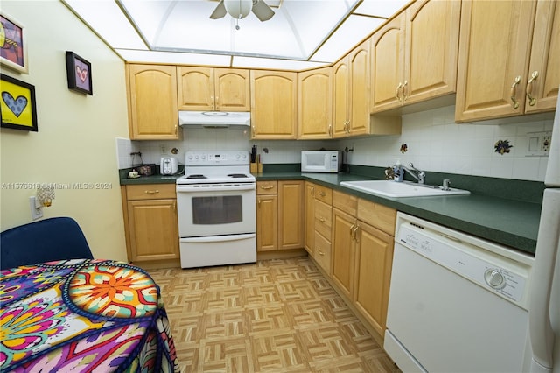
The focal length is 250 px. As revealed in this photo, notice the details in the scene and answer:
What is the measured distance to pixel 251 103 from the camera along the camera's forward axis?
2.81 m

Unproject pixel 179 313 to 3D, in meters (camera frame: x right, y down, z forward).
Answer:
(-0.75, 0.95, 1.85)

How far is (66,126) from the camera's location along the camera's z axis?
5.26 ft

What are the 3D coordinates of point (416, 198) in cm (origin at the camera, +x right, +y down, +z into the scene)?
(76, 7, 137)

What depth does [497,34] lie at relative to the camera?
109cm

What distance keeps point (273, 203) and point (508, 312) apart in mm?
2088

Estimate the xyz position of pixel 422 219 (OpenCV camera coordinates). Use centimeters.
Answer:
(66, 15, 115)

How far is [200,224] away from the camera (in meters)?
2.53

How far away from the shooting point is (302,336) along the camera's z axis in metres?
1.61

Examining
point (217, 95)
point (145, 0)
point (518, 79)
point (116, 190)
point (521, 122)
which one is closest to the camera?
point (518, 79)

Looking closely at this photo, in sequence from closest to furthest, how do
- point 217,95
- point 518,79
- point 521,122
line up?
point 518,79 < point 521,122 < point 217,95

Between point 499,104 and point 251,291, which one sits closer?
point 499,104

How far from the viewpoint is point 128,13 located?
1.95 metres

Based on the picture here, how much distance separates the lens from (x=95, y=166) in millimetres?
1962

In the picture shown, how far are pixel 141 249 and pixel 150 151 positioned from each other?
3.71 feet

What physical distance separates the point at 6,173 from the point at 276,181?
197cm

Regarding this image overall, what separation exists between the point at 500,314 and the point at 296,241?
2.07m

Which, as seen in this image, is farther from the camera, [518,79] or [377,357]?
[377,357]

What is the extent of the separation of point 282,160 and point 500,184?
2254 mm

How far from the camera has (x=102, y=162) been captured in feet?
6.81

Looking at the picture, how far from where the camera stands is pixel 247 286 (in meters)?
2.23

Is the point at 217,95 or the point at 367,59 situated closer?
the point at 367,59

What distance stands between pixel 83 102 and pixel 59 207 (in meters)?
0.80
